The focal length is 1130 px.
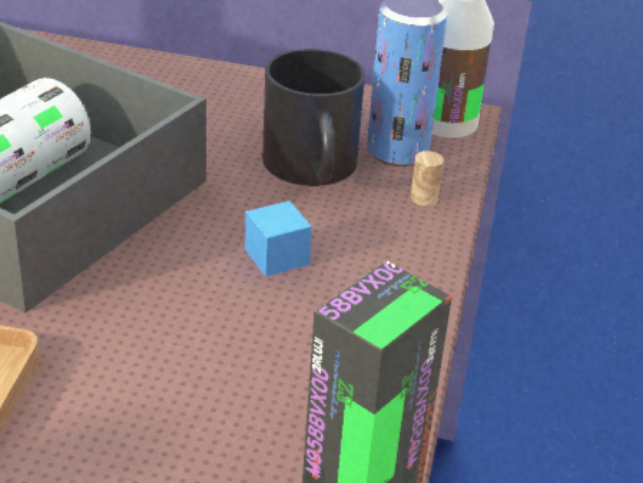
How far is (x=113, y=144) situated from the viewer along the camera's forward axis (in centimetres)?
92.7

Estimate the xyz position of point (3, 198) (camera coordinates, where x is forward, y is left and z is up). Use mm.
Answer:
(828, 232, 31)

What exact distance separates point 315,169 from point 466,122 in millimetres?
165

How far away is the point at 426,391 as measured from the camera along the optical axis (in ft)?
1.718

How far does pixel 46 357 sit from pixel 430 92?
1.208 ft

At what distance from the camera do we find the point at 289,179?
902mm

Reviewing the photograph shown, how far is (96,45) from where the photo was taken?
3.530 feet

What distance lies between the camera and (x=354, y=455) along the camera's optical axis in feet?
1.677

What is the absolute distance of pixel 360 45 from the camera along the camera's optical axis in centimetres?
129.5

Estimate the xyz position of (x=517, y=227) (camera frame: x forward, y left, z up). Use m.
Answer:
(2.065, -0.362, 0.026)

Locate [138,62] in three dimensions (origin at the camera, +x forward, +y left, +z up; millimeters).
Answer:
(1053, 171, 167)

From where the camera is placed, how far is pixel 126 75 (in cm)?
87.9

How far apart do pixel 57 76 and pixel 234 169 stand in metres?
0.163

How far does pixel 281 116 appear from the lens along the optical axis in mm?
874

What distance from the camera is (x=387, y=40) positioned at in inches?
34.28
